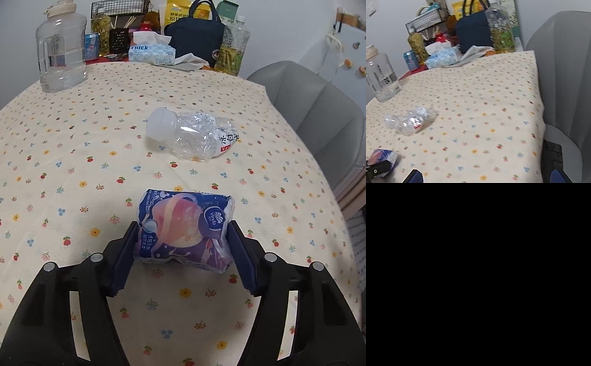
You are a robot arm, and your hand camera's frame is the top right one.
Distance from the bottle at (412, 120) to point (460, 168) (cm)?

approx. 15 centimeters

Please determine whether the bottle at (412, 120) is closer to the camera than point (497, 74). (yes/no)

yes

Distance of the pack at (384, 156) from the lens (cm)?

approx. 23 centimeters

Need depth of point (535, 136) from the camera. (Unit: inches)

approx. 9 inches

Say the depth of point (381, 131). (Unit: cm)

approx. 36 centimeters

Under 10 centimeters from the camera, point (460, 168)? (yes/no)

no

